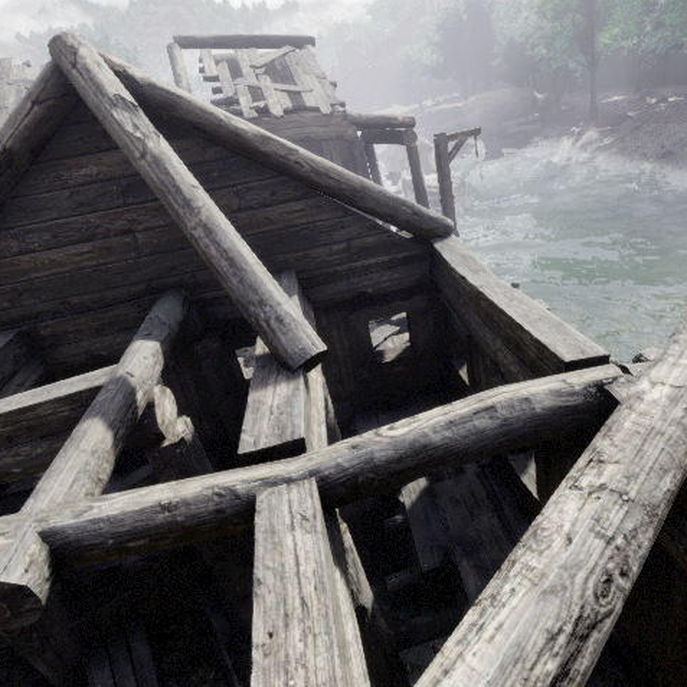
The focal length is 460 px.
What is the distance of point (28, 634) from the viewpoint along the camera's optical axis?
5937 millimetres

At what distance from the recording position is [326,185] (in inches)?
253

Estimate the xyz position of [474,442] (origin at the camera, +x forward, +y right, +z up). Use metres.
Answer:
(3.10, 0.90, -0.68)

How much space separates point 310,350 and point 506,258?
1831 centimetres

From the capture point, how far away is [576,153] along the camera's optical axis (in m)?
31.0

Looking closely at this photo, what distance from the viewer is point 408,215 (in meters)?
6.73

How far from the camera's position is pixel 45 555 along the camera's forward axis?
306 cm

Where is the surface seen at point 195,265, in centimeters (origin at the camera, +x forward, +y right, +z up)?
(690, -215, 115)

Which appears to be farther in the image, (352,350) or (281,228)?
(352,350)

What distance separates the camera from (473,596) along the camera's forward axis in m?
5.24

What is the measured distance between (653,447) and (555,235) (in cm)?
2189

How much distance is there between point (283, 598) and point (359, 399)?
6367 millimetres

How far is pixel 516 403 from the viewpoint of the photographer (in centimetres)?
312

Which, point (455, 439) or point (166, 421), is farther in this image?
point (166, 421)

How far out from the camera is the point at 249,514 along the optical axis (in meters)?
3.09

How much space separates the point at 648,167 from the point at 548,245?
34.4ft

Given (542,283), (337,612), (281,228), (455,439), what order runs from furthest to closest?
1. (542,283)
2. (281,228)
3. (455,439)
4. (337,612)

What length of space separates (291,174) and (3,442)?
450 cm

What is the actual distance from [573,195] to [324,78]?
17.0m

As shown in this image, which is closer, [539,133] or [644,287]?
[644,287]

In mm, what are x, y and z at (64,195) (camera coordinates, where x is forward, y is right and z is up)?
(6345, -3668, 1970)

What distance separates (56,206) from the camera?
6.40 m

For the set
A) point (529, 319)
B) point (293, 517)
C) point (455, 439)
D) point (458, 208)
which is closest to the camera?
point (293, 517)
